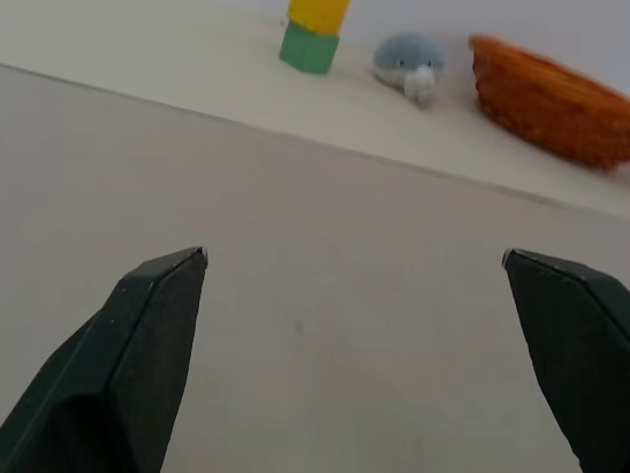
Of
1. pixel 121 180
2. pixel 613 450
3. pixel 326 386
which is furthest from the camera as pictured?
pixel 121 180

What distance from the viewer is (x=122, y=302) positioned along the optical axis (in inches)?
2.79

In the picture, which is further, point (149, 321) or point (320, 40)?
point (320, 40)

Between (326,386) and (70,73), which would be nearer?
(326,386)

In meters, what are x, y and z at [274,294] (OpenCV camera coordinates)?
(-0.014, 0.021, 0.162)

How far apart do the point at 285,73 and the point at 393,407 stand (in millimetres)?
351

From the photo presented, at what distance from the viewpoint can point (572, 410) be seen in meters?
0.075

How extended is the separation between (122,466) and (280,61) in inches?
16.96

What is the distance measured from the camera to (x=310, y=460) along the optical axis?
0.375 ft

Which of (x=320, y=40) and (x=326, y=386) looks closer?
(x=326, y=386)

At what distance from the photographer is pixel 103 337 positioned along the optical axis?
65 mm

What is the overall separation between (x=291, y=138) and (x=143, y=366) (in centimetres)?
24.4

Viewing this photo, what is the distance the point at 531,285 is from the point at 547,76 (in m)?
0.443

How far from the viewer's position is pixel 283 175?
0.247 metres

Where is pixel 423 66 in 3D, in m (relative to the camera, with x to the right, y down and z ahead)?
(0.116, -0.182, 0.479)

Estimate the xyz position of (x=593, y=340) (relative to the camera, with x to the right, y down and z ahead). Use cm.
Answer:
(4.4, 1.6, 7.0)

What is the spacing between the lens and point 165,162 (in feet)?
0.706

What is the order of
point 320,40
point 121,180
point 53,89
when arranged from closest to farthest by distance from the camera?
point 121,180 → point 53,89 → point 320,40

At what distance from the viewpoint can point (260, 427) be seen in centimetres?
11.7

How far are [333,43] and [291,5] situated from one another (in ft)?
0.170

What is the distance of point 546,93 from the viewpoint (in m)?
0.454

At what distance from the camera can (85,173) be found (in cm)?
18.5
